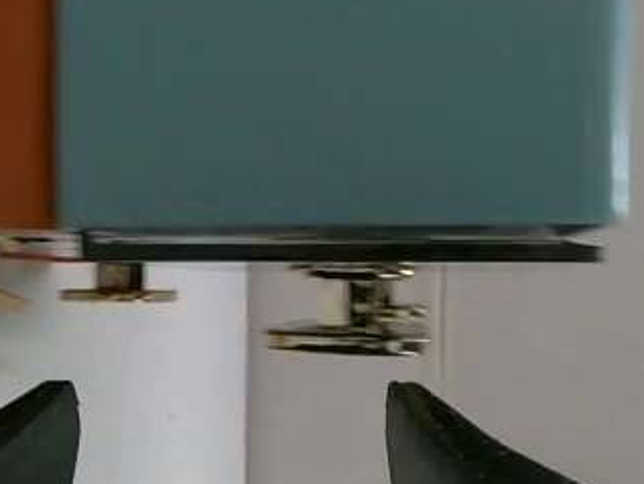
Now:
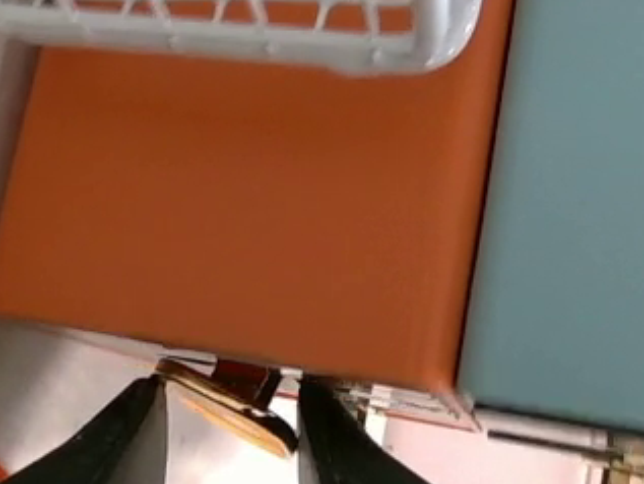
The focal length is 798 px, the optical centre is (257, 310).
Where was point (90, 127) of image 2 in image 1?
out of view
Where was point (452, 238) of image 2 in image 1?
[22, 80]
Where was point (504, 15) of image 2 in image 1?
out of view
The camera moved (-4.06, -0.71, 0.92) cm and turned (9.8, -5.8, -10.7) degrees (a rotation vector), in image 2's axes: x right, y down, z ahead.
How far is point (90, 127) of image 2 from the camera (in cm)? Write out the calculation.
In image 1: out of view, so can't triangulate
Depth ≈ 12.0 cm
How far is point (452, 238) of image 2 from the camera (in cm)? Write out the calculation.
In image 1: (22, 80)
Lens distortion: small
Corrected for the turn = (22, 80) rotated by (-9.8, 5.8, 10.7) degrees = (146, 195)
Shift in x = 146 − 452 = -306 px
Pixels from centre = 146 − 257 = -111 px
Depth = (focal length × move right − pixels from centre × move ahead) / shift = (798 × (-4.06) − (-111) × 0.92) / (-306) = (-3239.88 − (-102.12)) / (-306) = -3137.76 / (-306) = 10.3 cm
